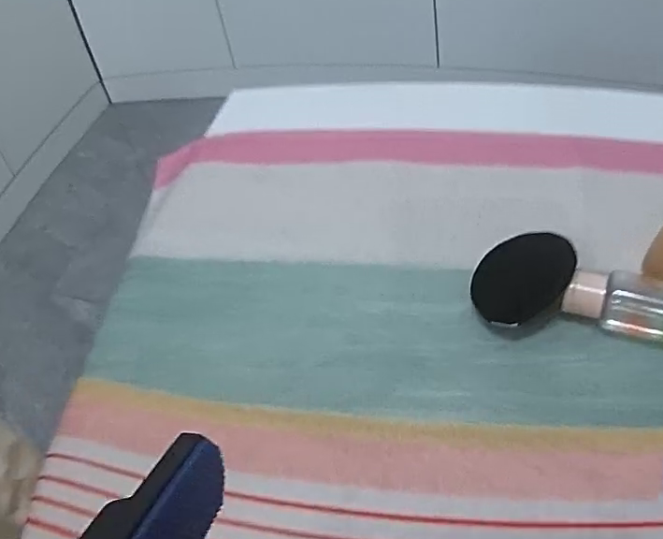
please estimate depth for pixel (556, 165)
320 mm.
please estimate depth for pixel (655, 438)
205 mm.
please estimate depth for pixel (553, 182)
312 mm.
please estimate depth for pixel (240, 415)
253 mm.
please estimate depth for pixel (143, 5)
1181 mm.
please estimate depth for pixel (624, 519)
187 mm.
